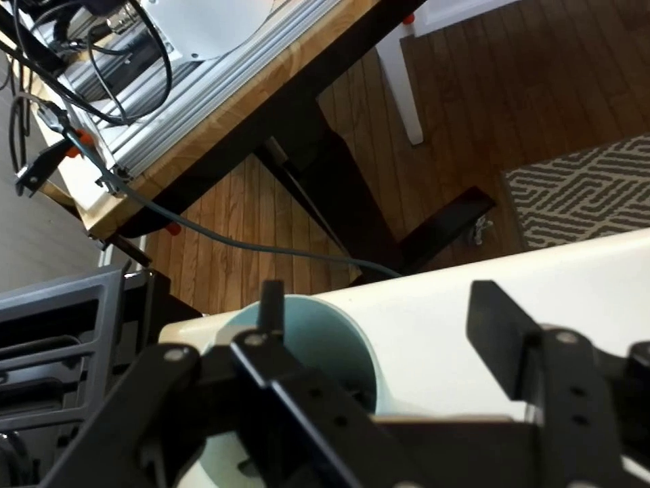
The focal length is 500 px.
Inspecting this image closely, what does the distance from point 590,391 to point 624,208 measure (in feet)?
4.40

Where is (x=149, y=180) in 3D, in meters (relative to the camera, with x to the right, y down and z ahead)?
(-0.203, -0.073, 0.560)

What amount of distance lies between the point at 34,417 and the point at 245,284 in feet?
3.86

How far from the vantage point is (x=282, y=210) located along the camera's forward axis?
5.167 ft

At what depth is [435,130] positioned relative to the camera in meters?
1.56

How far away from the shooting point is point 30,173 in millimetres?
538

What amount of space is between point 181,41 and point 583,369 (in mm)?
558

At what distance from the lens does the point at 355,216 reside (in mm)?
925

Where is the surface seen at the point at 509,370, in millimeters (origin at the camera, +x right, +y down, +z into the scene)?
(50, 35, 140)

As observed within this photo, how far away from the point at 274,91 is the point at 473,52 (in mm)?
1274

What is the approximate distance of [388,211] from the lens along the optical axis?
148.5 centimetres

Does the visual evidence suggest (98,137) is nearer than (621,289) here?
No

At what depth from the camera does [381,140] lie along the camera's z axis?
161.5cm

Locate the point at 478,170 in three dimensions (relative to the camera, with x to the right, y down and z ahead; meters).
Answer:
(0.430, -0.207, 1.443)

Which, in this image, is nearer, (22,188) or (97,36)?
(22,188)

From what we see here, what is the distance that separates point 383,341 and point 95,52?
540 mm

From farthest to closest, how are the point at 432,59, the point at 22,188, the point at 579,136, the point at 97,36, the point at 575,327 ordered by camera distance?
1. the point at 432,59
2. the point at 579,136
3. the point at 97,36
4. the point at 22,188
5. the point at 575,327

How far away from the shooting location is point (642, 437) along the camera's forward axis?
0.12m

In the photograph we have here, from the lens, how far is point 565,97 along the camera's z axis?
145.1 cm

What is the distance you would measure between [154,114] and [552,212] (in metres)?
1.08

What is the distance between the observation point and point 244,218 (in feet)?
5.32

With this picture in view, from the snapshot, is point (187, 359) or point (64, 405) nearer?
point (187, 359)

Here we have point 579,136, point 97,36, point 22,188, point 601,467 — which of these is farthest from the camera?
point 579,136
